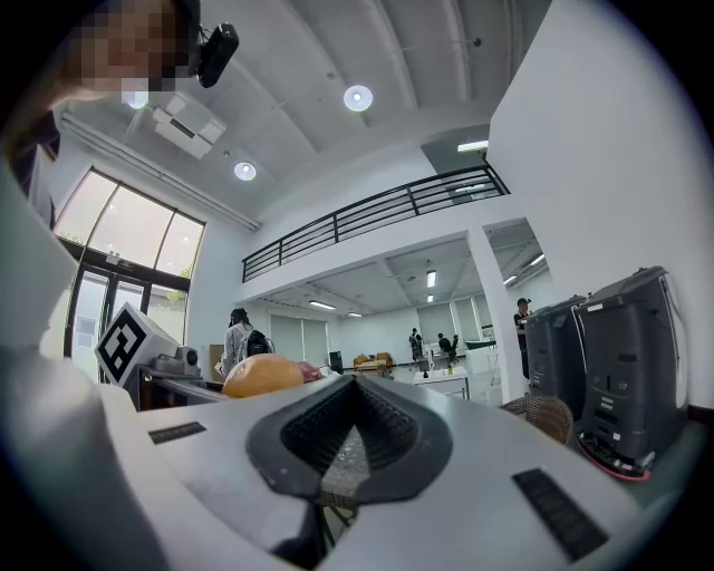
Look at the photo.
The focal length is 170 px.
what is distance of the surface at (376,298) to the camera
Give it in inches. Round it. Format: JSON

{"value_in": 199}

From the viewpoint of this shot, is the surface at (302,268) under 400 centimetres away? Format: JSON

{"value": true}

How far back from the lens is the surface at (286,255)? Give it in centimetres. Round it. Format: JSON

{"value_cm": 340}

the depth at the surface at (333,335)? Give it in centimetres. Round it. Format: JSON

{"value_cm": 679}

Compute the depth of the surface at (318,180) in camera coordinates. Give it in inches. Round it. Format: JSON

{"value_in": 141}

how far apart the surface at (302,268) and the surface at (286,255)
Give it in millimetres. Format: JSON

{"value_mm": 806}

